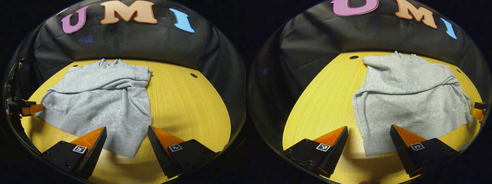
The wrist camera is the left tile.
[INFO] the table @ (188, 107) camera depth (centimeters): 20
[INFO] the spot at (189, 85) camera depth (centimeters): 29
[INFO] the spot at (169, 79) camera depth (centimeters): 33
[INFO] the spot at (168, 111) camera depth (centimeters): 20
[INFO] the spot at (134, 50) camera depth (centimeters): 49
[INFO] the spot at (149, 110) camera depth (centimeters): 20
